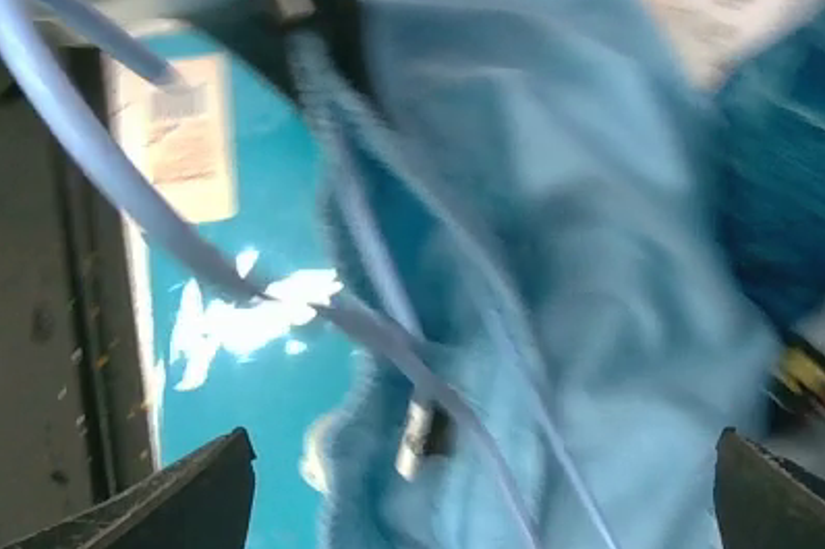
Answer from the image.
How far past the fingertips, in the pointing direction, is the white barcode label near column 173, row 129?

23.2 centimetres.

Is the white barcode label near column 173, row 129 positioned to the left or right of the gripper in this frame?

Left.

